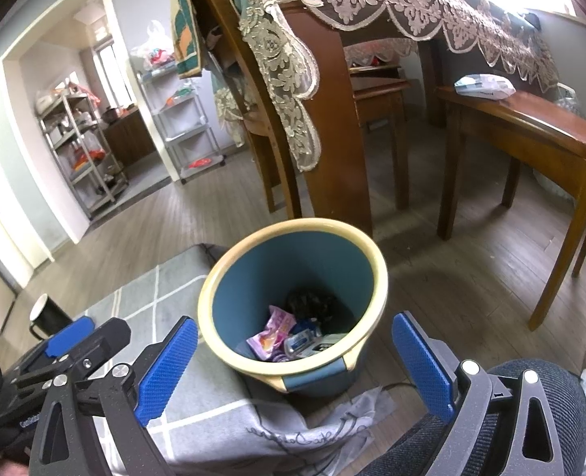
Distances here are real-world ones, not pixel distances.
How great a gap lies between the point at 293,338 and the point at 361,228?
0.876 feet

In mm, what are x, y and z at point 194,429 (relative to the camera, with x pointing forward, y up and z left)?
(214, -225, 118)

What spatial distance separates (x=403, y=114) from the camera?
0.583 meters

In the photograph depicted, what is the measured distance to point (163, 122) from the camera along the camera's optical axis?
145.4 centimetres

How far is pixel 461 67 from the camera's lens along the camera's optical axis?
2.981ft

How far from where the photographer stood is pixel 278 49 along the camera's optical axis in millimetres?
289

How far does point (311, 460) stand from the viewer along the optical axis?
268 millimetres

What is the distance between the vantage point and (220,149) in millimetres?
1661

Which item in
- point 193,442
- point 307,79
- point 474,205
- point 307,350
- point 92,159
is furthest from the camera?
point 92,159

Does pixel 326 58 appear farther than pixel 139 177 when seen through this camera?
No

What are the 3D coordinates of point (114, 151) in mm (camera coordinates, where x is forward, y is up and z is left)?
(2750, 1273, 2562)

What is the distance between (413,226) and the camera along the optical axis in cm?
70.6

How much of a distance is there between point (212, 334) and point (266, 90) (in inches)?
17.73

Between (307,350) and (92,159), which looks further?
(92,159)

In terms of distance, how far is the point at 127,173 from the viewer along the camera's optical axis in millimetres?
2744

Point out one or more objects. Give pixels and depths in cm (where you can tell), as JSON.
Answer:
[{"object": "black mug", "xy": [47, 317]}, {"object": "pink wrapper", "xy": [273, 333], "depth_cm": 42.4}]

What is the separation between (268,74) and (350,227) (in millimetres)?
282

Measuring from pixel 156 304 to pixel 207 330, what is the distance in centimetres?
17.9
